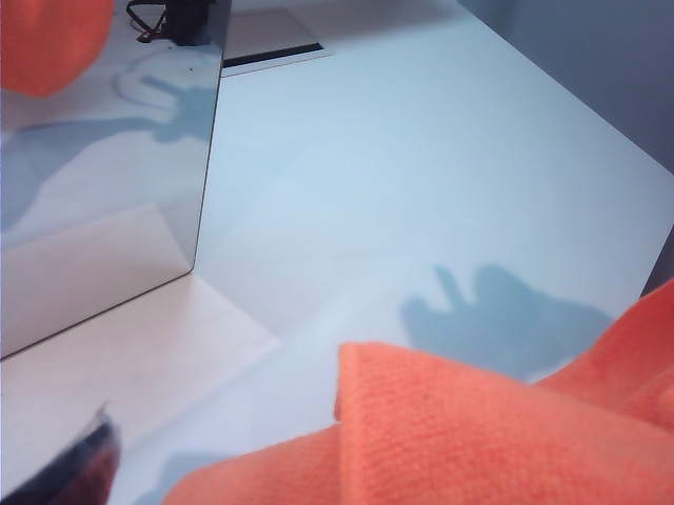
gripper advance to level with the cloth @ (53, 37) = 0.144 meters
in-plane offset from the tool axis to the cloth @ (53, 37) = Left by 0.110 meters / up by 0.062 meters
